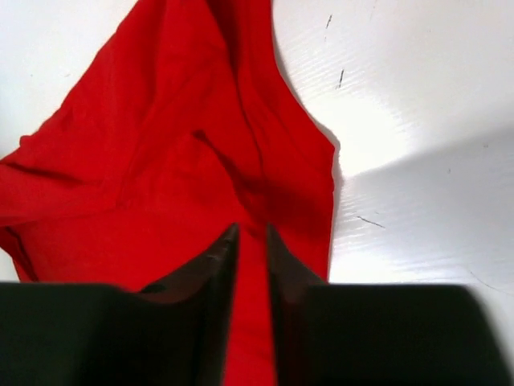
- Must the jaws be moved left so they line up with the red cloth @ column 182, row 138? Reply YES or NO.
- YES
